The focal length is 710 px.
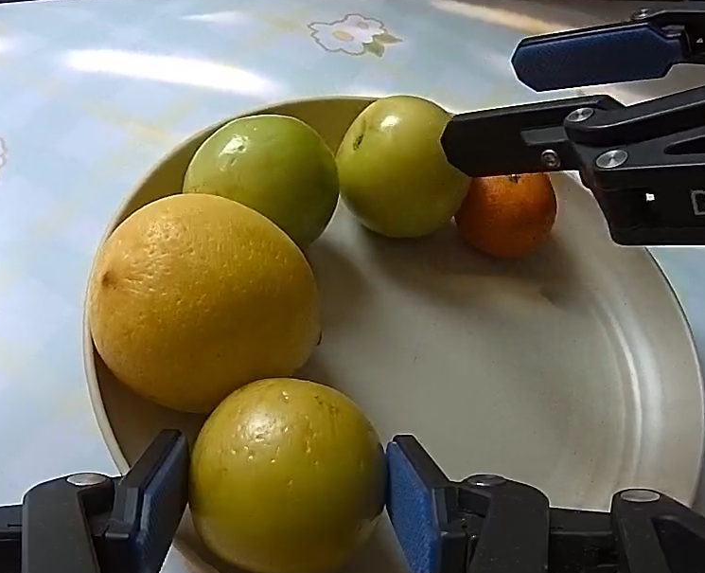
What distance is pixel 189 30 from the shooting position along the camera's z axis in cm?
31.6

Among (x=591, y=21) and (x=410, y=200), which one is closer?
(x=410, y=200)

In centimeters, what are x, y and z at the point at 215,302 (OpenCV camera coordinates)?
(-3.1, 0.4, 16.1)

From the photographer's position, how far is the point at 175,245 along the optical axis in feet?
0.532

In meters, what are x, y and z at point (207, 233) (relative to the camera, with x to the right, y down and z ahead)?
(-0.034, -0.013, 0.165)

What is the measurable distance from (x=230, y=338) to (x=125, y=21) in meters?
0.219

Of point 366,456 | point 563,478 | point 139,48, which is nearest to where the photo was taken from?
point 366,456

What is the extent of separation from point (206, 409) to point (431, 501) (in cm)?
7.7

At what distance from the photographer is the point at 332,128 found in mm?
258

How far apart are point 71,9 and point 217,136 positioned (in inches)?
6.57

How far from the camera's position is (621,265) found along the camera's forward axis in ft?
0.834

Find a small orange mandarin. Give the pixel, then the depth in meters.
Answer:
(505, 215), 0.243 meters

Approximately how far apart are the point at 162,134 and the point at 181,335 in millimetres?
134

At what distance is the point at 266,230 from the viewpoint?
17.7 cm

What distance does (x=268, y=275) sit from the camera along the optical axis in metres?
0.169

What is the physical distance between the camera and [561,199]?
26.7 centimetres

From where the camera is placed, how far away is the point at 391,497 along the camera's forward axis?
0.149 metres

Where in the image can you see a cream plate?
(580, 396)

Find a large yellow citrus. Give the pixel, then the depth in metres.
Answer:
(199, 305), 0.160 metres

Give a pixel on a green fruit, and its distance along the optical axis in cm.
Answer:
(264, 179), 20.3 cm

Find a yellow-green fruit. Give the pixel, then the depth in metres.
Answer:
[284,476], 0.142 metres

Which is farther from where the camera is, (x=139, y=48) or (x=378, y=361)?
(x=139, y=48)
